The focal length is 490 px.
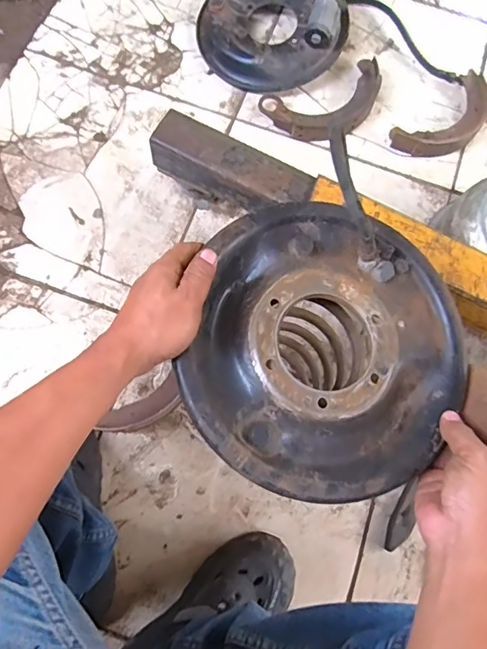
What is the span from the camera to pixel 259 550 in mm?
632

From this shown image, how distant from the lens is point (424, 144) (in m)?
0.84

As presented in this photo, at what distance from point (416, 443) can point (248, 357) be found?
6.58 inches

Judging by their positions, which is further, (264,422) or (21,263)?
(21,263)

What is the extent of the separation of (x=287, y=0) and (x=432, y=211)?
47.5 cm

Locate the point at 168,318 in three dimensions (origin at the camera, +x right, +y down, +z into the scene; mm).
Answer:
(-59, -5, 385)

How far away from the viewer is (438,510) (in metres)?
0.38

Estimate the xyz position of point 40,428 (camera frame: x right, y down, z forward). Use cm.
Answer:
(-13.1, 6.7, 31.7)

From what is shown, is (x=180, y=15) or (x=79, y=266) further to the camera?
(x=180, y=15)

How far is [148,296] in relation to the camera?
0.39m

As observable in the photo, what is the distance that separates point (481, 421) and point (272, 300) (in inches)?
8.40

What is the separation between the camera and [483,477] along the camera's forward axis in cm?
37.0

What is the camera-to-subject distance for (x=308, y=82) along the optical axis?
2.894 ft

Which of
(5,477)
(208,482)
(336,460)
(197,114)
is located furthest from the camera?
(197,114)

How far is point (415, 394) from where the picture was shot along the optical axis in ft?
1.51

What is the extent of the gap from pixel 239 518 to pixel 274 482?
0.33 m

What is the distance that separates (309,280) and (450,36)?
0.77 meters

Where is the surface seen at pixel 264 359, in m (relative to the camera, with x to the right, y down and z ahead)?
(0.019, 0.031, 0.431)

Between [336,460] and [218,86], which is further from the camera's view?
[218,86]

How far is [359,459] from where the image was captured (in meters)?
0.43

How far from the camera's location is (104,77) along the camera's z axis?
885mm

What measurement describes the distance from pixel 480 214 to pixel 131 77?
25.32 inches

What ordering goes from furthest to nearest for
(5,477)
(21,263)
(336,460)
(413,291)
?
(21,263), (413,291), (336,460), (5,477)
